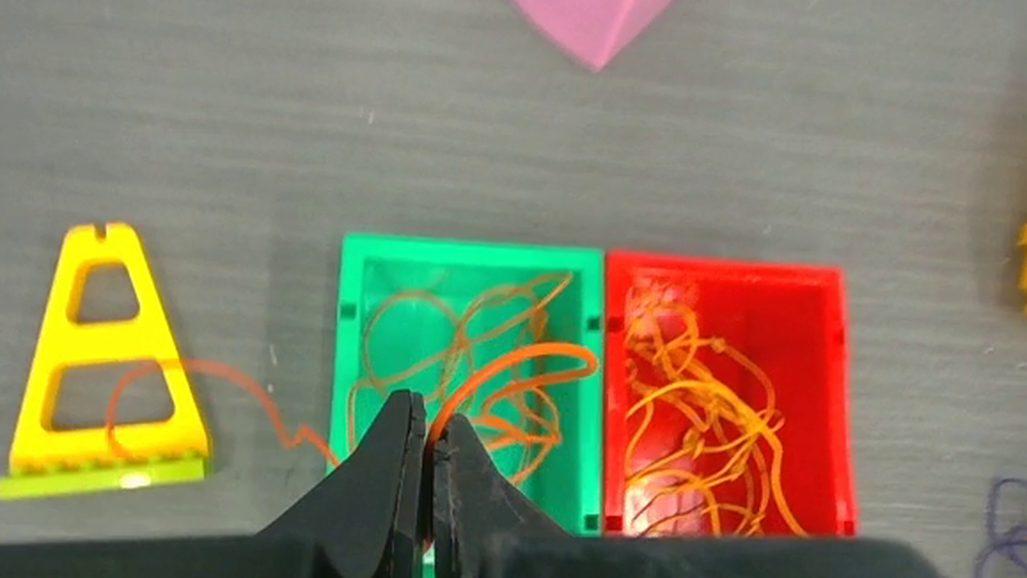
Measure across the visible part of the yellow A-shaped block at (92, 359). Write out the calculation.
Actual size ~ 13.3 cm
Opposite edges: (81, 227), (103, 487)
Size in pixels = sqrt((103 - 81)**2 + (487 - 227)**2) = 261 px
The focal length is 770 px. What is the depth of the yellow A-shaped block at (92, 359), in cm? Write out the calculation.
Depth = focal length * actual size / size in pixels = 770 * 13.3 / 261 = 39.2 cm
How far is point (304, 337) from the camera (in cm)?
41.2
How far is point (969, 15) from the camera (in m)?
0.49
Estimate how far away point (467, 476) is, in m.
0.10
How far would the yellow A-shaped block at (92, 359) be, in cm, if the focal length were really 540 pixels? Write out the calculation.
Depth = focal length * actual size / size in pixels = 540 * 13.3 / 261 = 27.5 cm
